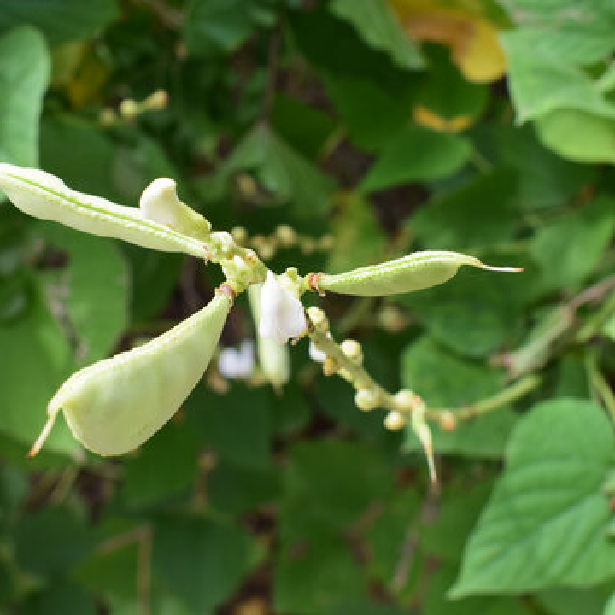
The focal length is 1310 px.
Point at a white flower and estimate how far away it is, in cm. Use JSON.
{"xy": [279, 311], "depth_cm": 25.7}
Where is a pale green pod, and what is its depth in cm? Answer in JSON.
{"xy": [81, 209], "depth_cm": 25.2}
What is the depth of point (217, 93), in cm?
51.3
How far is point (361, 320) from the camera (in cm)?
54.4
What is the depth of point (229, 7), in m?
0.46
